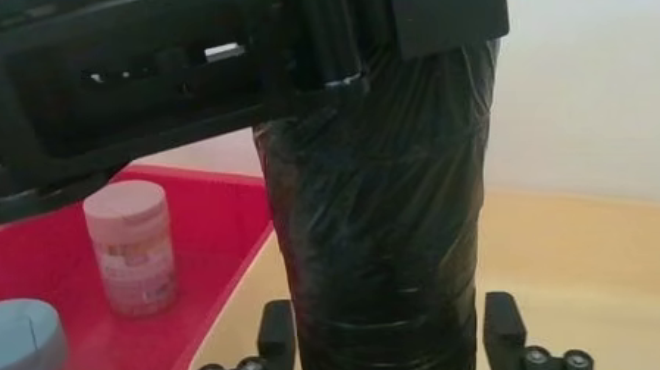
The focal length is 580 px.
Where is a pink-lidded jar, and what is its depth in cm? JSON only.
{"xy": [127, 216], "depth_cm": 35.1}
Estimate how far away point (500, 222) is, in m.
0.414
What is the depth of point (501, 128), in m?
0.447
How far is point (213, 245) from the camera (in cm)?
44.4
